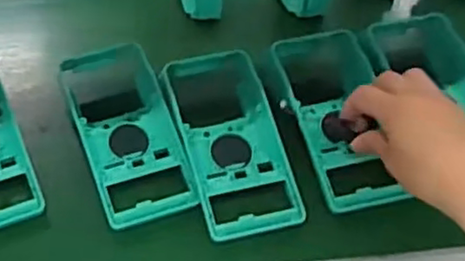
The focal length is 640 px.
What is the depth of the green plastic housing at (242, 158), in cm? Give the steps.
Endpoints: (203, 56), (260, 235)
Actual size ~ 16.6 cm
Size in pixels = sqrt((260 - 203)**2 + (235 - 56)**2) = 188 px
Depth = focal length * actual size / size in pixels = 640 * 16.6 / 188 = 56.5 cm
